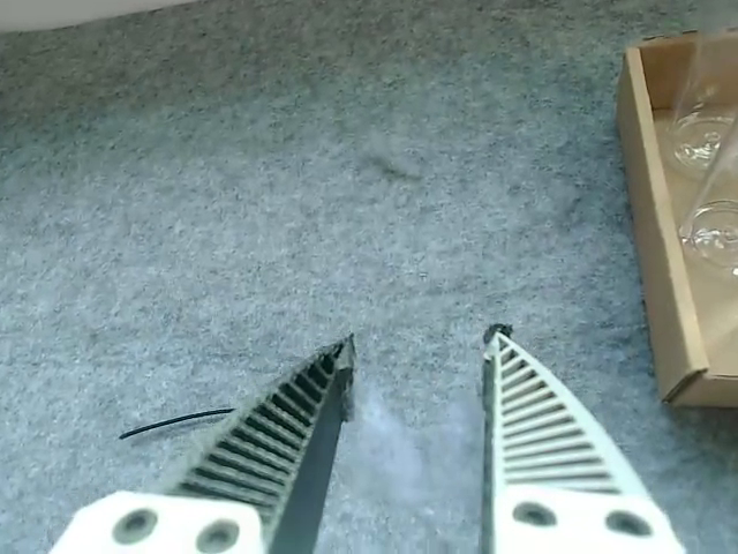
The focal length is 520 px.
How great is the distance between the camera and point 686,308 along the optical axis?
17.2cm

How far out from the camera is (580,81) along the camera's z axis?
281 mm

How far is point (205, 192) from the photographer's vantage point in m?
0.310

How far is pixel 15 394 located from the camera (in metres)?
0.275

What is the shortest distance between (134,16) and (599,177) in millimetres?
378

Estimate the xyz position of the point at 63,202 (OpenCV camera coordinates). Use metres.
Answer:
(-0.195, -0.047, 0.335)

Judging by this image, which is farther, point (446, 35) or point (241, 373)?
point (446, 35)

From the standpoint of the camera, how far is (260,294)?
0.874 ft

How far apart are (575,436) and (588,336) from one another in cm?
13.5

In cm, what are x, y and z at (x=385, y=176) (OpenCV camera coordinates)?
(0.9, -5.4, 28.3)

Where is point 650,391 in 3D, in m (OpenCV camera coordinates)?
(0.109, 0.045, 0.202)

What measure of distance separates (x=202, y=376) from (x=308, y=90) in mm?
187

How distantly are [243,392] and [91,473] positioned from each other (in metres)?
0.080

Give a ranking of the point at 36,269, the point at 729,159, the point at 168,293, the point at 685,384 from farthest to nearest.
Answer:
the point at 36,269 > the point at 168,293 > the point at 729,159 > the point at 685,384

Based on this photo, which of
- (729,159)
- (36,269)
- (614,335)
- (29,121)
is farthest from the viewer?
(29,121)

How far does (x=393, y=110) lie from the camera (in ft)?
0.996

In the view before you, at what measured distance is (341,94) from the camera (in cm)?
32.1

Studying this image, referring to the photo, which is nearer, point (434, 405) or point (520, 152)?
point (434, 405)

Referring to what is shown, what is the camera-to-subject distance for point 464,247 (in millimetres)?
251

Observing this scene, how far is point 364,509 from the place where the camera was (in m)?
0.207

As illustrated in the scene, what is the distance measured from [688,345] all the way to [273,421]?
0.136 metres

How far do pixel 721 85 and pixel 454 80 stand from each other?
0.132 m

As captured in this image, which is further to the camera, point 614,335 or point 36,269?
point 36,269
